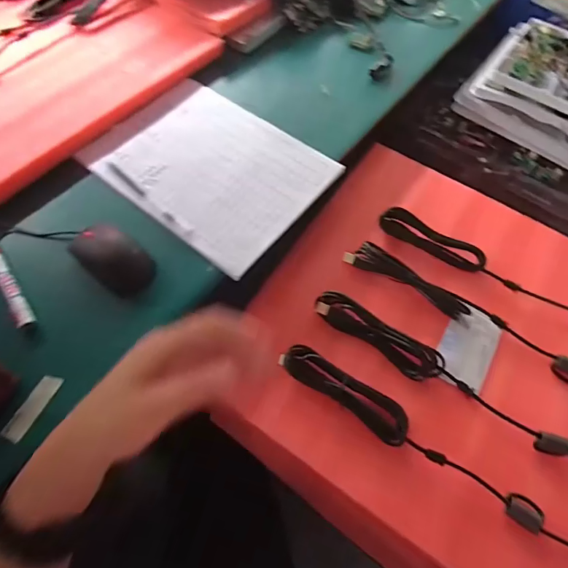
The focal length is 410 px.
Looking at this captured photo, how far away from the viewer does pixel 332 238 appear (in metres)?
0.545

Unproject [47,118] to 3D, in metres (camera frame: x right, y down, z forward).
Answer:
(-0.310, -0.220, 0.531)

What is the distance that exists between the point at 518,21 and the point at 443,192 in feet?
1.387

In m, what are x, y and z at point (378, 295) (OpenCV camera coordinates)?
(0.119, 0.012, 0.512)

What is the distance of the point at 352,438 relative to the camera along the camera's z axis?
1.477 feet

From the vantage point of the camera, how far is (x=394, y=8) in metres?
0.685

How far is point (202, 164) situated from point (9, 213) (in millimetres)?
231

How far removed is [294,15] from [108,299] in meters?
0.539

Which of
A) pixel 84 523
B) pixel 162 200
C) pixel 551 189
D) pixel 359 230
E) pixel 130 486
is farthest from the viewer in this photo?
pixel 551 189

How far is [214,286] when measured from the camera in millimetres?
476

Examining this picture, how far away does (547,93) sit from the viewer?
0.575 meters

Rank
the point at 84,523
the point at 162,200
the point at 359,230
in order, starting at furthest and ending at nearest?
the point at 359,230 → the point at 162,200 → the point at 84,523

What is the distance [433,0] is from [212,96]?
0.463m

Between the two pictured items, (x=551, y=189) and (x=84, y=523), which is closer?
(x=84, y=523)

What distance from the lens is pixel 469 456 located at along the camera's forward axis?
17.22 inches

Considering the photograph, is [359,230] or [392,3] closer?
[359,230]

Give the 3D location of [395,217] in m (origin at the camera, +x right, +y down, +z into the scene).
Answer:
(0.150, -0.091, 0.540)

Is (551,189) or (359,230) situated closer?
(359,230)

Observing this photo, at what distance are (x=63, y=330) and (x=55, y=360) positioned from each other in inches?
1.20

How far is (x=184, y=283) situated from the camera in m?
0.464

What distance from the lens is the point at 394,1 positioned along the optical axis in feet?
2.255

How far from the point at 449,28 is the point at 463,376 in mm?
579

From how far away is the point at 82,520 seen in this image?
0.995 ft
